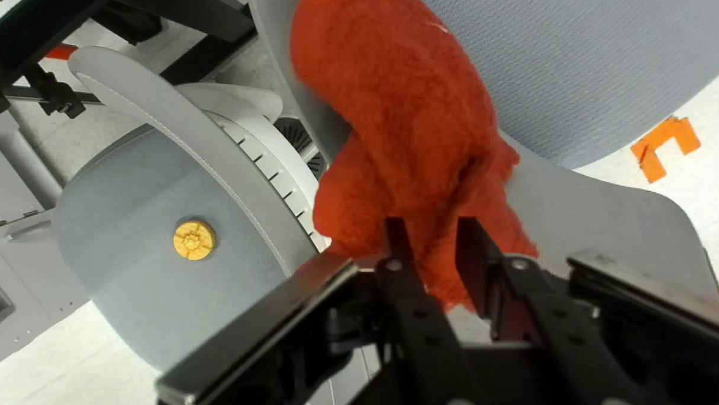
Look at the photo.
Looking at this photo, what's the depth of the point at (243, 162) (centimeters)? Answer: It's about 32.5cm away.
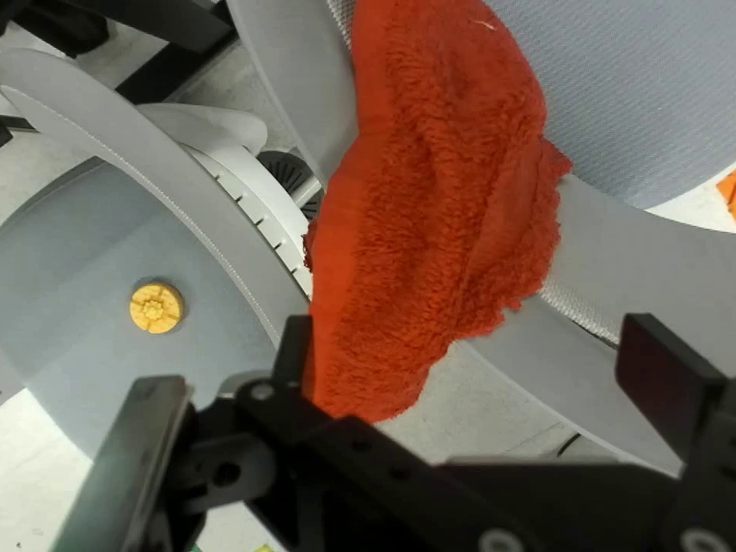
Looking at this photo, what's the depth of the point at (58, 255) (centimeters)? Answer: It's about 79.8cm away.
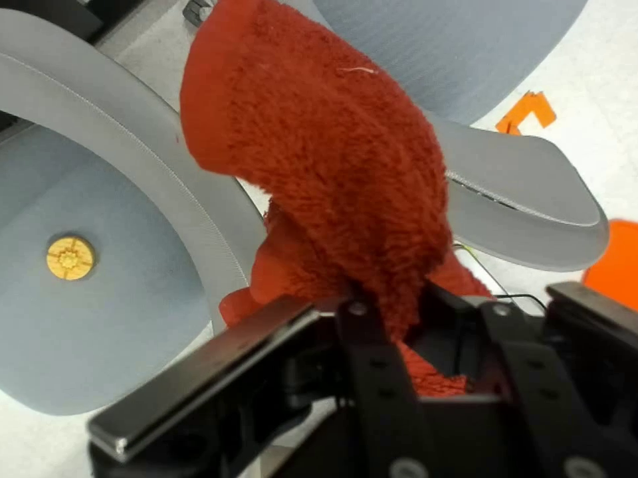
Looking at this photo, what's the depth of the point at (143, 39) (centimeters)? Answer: It's about 107.7cm away.
